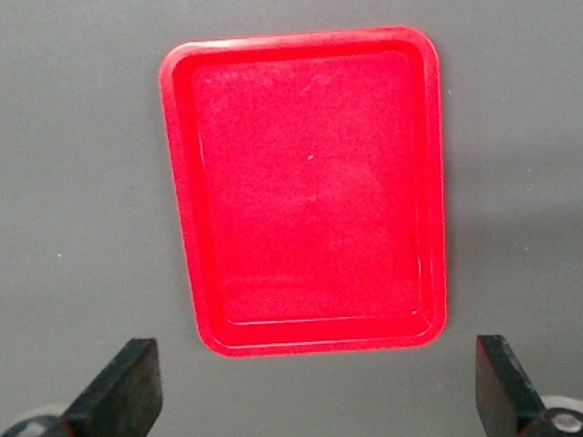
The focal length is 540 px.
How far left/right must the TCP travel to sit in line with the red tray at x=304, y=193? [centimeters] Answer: 4.2 centimeters left
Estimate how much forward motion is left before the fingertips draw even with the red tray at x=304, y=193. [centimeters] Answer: 40.2 centimeters
